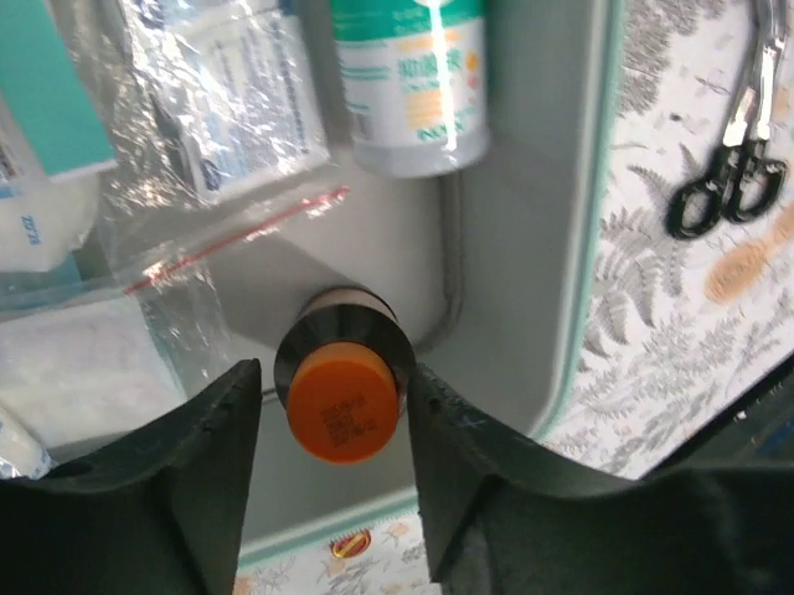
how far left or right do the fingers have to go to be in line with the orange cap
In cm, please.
right: 0.3
